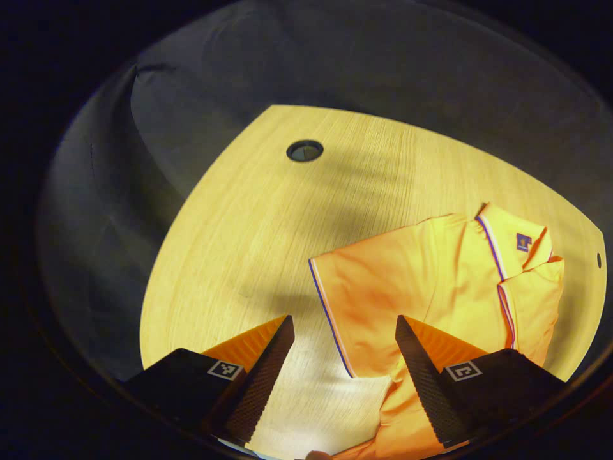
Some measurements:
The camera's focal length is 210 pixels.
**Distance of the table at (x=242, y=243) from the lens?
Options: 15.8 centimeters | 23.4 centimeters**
23.4 centimeters

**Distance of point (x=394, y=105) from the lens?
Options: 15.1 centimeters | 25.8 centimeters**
25.8 centimeters

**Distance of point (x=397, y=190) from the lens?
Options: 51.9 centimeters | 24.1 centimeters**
24.1 centimeters

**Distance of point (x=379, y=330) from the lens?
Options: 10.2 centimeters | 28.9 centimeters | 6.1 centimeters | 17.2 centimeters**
17.2 centimeters

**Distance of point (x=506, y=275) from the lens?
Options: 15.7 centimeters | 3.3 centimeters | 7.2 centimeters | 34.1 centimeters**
15.7 centimeters

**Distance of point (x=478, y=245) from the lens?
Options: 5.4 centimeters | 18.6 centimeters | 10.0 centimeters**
18.6 centimeters

